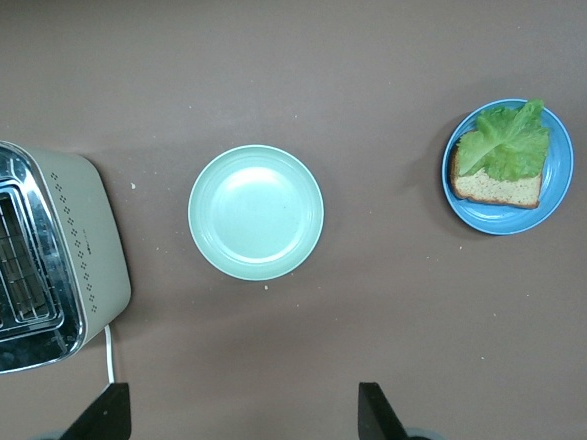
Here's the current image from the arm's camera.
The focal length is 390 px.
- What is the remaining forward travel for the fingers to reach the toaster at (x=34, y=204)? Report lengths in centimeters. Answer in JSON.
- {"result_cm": 24.7}
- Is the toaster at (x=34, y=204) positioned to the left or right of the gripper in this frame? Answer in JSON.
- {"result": "left"}
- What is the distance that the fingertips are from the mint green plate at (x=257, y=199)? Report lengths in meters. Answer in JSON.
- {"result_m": 0.436}
